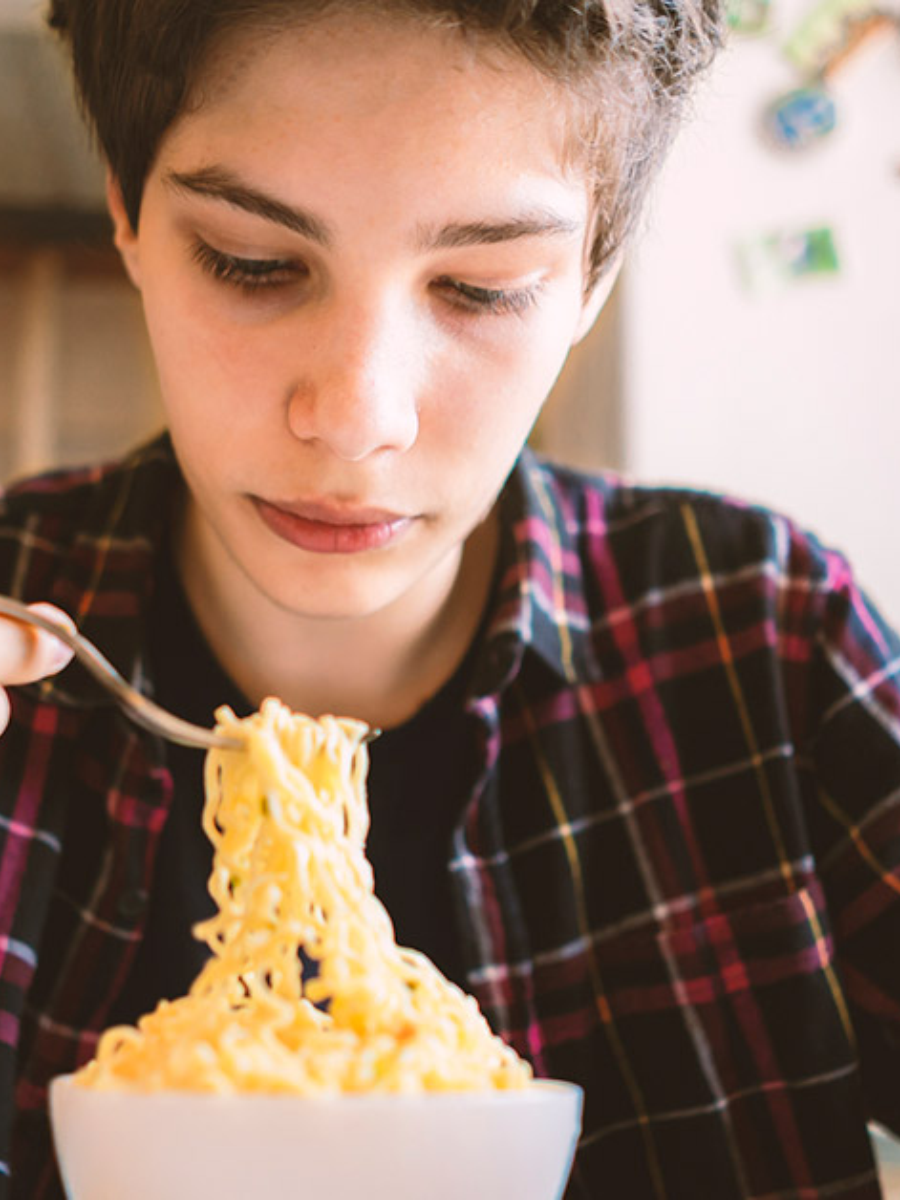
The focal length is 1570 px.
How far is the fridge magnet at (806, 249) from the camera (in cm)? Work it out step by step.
Edge pixels: (763, 248), (837, 248)
Actual span ~ 8.0 cm
Span in the image = 837 - 763 = 74 px
Distance from the camera = focal length * actual span / span in the image = 1570 * 8.0 / 74 = 169.7 cm
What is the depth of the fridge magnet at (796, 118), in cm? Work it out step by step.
Edge pixels: (763, 119), (836, 119)
Actual span ~ 8.0 cm
Span in the image = 836 - 763 = 73 px
Distance from the camera = focal length * actual span / span in the image = 1570 * 8.0 / 73 = 172.1 cm
